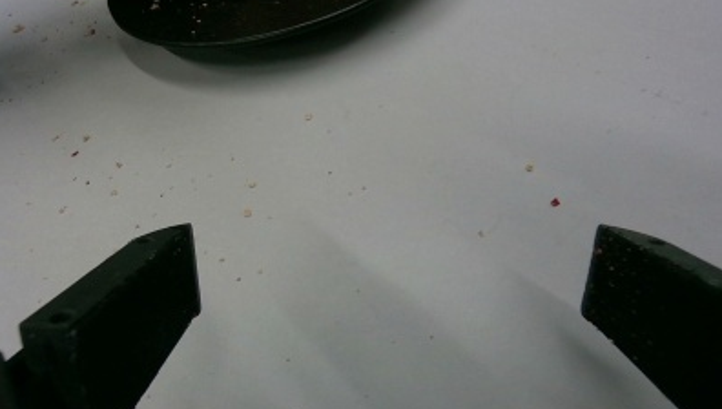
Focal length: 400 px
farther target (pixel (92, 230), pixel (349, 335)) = Pixel (92, 230)
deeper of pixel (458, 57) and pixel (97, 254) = Pixel (458, 57)
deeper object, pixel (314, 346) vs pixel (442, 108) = Pixel (442, 108)
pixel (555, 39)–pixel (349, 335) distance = 15.2 centimeters
